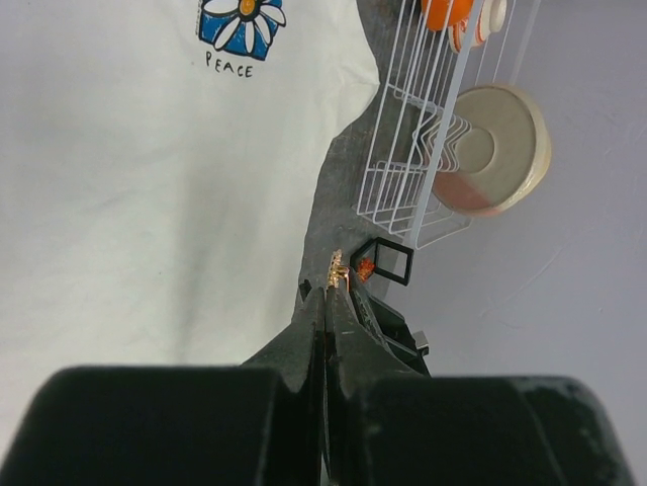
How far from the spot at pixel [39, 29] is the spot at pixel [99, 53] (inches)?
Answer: The real-world distance between the spot at pixel [99, 53] and the spot at pixel [39, 29] is approximately 1.2 in.
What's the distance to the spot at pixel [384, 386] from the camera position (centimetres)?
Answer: The spot at pixel [384, 386] has a depth from the camera of 3.3 cm.
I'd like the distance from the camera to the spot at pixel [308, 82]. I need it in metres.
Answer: The depth of the spot at pixel [308, 82] is 0.390 m.
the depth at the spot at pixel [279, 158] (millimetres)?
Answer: The spot at pixel [279, 158] is at a depth of 397 mm.
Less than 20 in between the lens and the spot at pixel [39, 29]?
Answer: yes
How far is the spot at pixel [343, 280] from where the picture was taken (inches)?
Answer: Along the camera's viewing axis, the spot at pixel [343, 280] is 6.3 in out.
